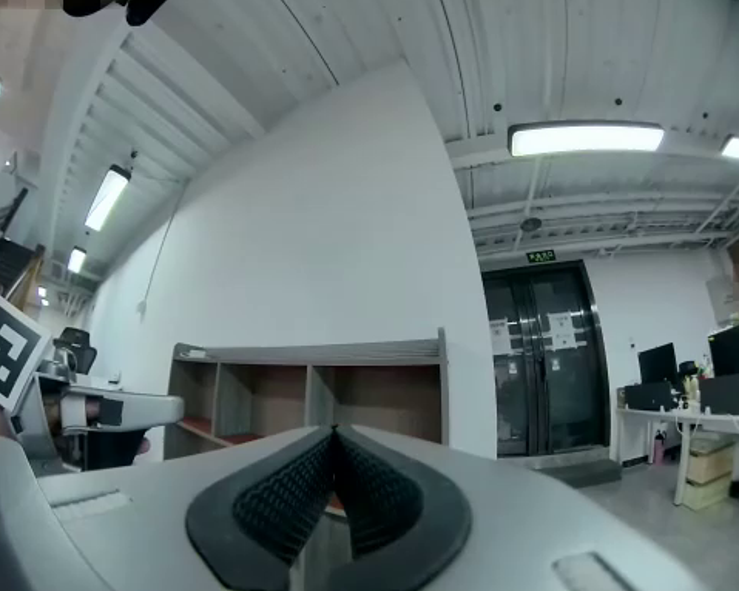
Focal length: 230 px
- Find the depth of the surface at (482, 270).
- 317.6 cm
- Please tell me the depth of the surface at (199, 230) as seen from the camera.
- 113.1 cm
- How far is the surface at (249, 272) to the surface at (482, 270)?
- 313.5 cm
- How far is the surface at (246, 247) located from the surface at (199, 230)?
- 58.2 cm
